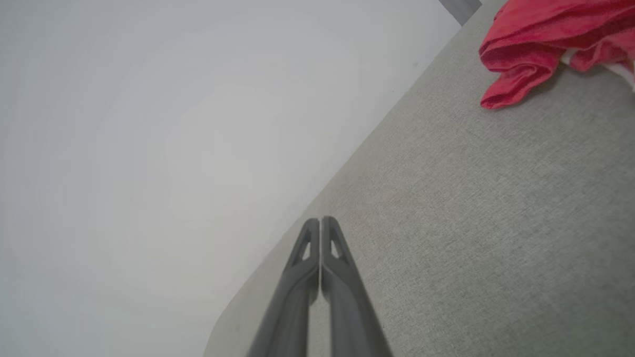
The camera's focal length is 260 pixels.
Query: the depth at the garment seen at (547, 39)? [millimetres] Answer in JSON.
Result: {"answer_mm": 160}
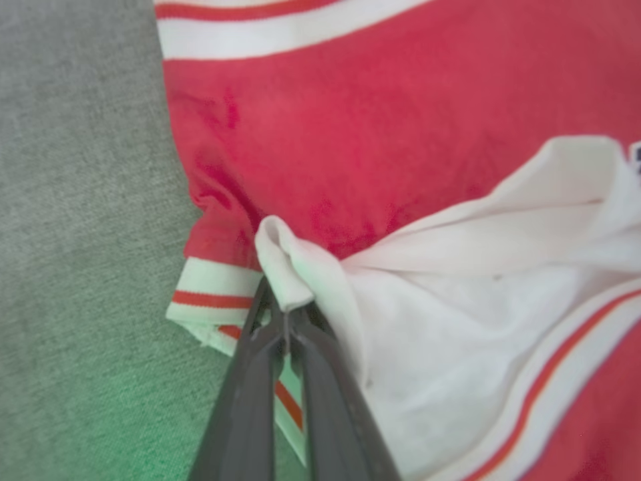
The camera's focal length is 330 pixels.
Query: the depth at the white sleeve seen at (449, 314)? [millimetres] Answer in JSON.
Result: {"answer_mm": 104}
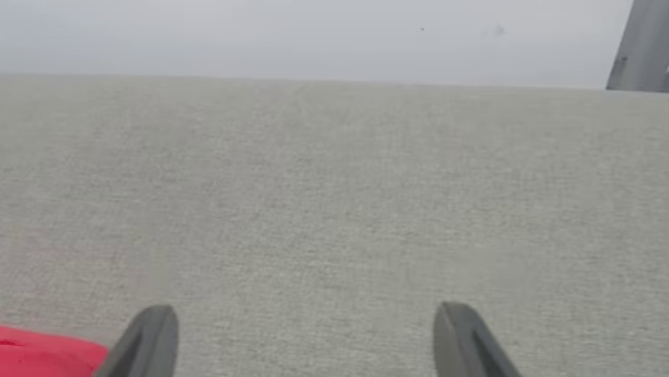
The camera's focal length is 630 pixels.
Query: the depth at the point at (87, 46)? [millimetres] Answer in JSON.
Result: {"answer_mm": 621}
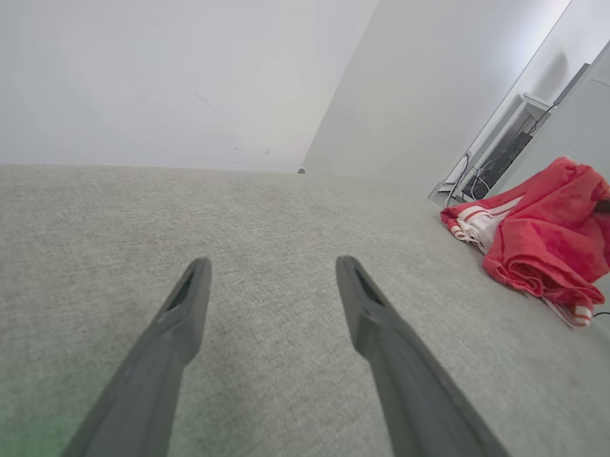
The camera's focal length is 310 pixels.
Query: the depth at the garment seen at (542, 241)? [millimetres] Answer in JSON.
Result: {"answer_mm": 339}
